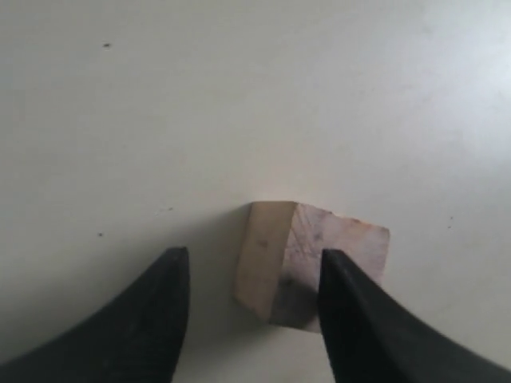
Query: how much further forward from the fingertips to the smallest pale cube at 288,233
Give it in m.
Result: The smallest pale cube at 288,233 is 0.009 m ahead.
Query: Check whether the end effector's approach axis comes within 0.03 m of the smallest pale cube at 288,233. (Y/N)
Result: Y.
